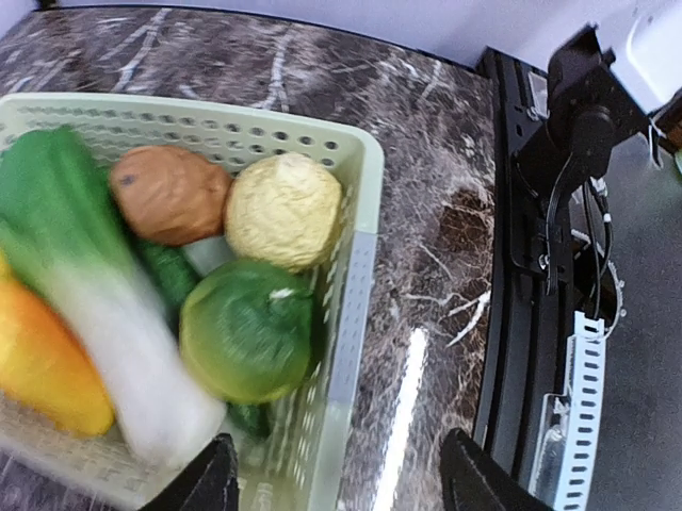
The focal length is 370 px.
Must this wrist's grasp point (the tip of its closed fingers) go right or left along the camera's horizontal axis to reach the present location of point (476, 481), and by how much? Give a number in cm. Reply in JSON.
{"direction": "right", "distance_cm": 2.9}

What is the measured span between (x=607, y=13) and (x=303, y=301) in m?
0.49

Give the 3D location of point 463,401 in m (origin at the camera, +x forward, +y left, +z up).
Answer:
(0.226, -0.090, -0.099)

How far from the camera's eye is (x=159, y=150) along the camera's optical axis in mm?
184

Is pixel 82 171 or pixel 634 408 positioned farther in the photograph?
pixel 634 408

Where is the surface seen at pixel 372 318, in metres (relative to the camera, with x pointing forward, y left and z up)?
(0.241, -0.027, -0.041)

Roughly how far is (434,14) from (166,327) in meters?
0.45

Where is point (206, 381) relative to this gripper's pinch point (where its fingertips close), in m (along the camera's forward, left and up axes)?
(0.067, 0.062, -0.005)

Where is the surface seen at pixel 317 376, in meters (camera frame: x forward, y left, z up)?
(0.167, 0.007, -0.057)

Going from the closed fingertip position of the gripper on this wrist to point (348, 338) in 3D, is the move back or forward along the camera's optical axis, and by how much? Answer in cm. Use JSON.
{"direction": "forward", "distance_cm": 5.8}

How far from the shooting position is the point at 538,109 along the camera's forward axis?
0.35 meters

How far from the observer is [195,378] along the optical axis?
16.6 cm

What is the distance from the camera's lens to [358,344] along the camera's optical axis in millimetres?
150

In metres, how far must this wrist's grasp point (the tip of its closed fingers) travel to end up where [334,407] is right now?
0.05

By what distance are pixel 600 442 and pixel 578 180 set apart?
217 millimetres

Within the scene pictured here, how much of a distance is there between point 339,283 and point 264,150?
0.10 m

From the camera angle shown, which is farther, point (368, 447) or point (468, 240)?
point (468, 240)

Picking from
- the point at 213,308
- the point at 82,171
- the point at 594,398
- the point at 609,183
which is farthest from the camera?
the point at 609,183

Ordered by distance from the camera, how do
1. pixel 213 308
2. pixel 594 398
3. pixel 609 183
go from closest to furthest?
pixel 213 308 → pixel 594 398 → pixel 609 183

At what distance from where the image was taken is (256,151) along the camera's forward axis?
0.21m

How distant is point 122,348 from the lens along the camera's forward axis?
164 millimetres

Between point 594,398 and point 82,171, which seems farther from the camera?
point 594,398

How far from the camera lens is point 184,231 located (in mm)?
194

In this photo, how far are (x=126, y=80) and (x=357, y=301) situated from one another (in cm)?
32.9

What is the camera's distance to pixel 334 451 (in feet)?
0.43

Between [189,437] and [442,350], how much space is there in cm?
17.0

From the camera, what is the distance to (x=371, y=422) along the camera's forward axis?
21.5 centimetres
